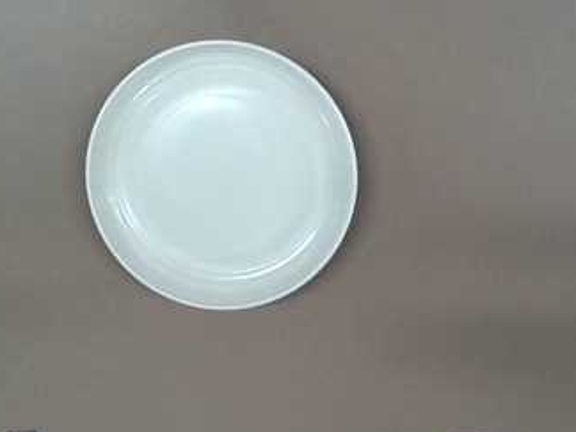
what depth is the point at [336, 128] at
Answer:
Looks like 19.5 inches.
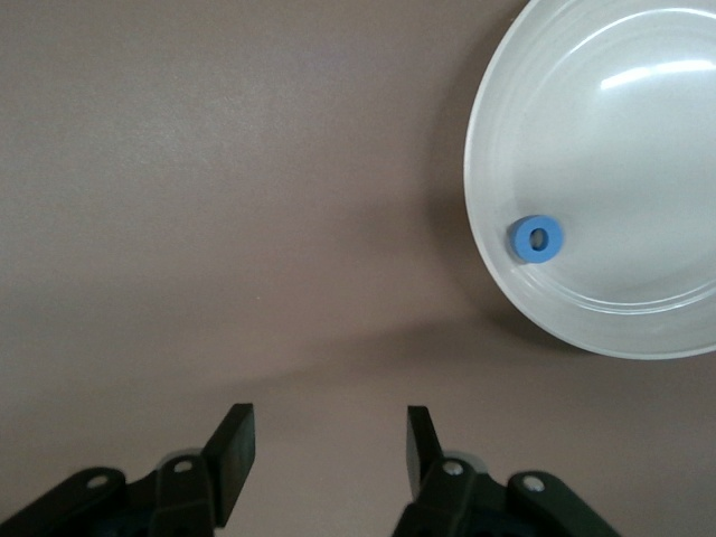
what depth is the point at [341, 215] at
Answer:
Looks like 9.3 inches.
